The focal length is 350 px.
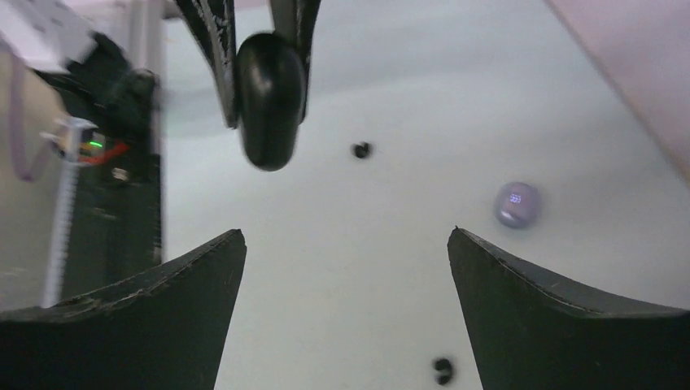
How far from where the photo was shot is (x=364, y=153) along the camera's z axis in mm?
497

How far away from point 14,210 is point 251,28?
45.0 centimetres

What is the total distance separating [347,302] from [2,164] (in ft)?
1.709

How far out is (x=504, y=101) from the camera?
0.546m

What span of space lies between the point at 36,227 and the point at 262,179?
293 mm

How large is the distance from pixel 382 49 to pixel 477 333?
22.21 inches

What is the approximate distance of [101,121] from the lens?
45.2 centimetres

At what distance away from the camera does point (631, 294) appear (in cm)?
41.4

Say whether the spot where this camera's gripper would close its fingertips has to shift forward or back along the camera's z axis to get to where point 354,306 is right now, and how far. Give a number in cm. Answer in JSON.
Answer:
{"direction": "forward", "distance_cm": 25.7}

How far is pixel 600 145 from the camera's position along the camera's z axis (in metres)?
0.512

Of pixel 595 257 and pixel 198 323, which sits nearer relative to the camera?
pixel 198 323

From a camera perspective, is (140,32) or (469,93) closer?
(469,93)

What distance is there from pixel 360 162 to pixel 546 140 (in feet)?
0.912

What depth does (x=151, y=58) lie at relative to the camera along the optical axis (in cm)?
58.7

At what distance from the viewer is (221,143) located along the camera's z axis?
0.509m

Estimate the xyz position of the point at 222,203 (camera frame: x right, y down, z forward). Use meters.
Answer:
(-0.167, 0.009, 0.466)

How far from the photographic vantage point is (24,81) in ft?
1.835

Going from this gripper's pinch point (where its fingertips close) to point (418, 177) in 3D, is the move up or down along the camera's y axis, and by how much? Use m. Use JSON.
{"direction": "up", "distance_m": 0.043}

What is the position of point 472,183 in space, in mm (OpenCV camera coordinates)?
(171, -18, 481)

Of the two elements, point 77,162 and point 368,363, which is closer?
point 368,363

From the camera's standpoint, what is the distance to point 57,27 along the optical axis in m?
0.360

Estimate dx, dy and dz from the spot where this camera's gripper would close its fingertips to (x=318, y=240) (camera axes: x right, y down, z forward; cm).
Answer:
(-3.7, 3.9, 29.3)

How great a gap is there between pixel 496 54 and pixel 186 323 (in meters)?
0.645

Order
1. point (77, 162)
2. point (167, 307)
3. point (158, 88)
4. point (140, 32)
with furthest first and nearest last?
point (140, 32)
point (158, 88)
point (77, 162)
point (167, 307)

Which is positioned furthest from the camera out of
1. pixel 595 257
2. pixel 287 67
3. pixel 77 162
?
pixel 77 162

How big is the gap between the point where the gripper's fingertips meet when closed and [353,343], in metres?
0.281

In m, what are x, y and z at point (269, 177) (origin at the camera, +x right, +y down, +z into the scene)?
(-0.108, -0.026, 0.484)
